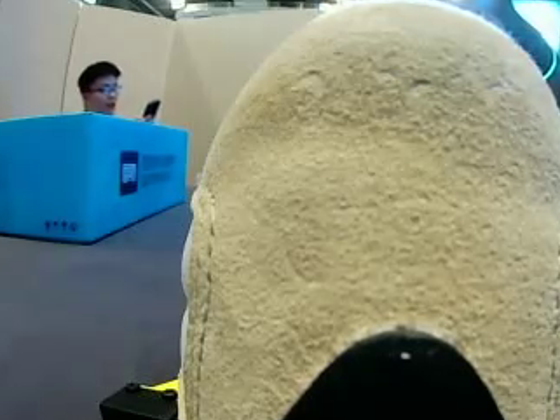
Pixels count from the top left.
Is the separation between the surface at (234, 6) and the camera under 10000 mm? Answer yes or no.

yes

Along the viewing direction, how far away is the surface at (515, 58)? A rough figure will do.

roughly 49 mm

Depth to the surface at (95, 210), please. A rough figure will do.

roughly 387 mm

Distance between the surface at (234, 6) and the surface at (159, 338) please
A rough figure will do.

roughly 7366 mm

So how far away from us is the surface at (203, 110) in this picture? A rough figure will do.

roughly 2533 mm

